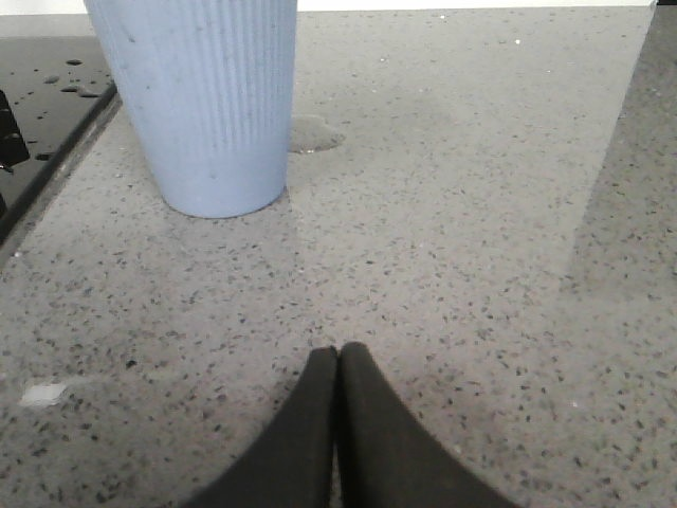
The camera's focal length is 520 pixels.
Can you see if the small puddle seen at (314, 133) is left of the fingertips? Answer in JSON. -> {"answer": true}
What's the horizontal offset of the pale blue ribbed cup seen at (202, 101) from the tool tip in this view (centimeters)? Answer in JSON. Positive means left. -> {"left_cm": 4.9}
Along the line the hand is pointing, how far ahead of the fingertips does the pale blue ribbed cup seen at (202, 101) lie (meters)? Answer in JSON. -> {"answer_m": 0.093}
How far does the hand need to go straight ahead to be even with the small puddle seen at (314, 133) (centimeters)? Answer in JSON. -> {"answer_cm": 19.7}
